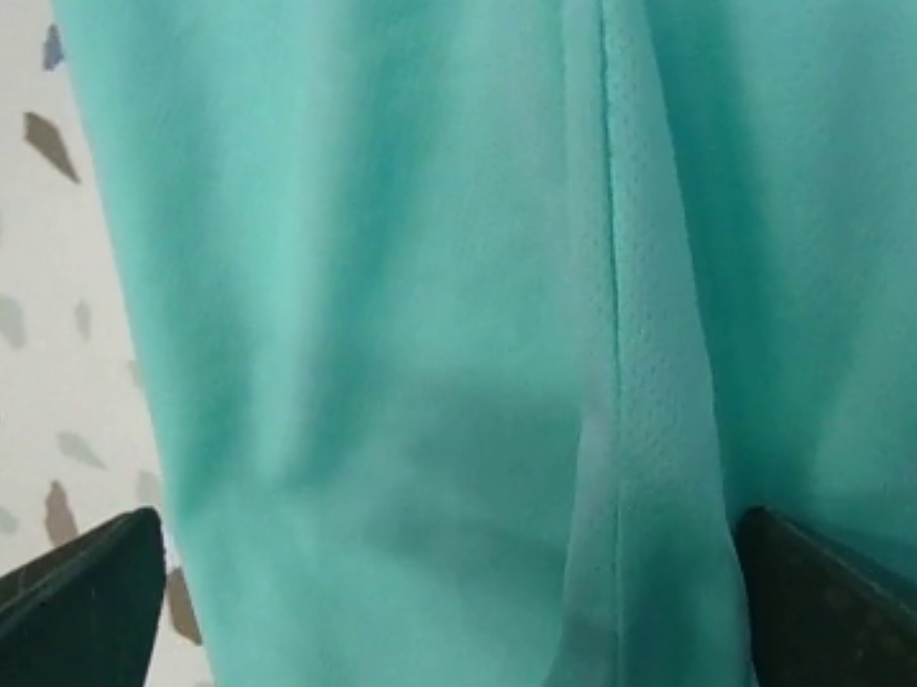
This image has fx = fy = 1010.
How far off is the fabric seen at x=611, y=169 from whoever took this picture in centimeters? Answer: 13.0
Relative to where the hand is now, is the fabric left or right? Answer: right
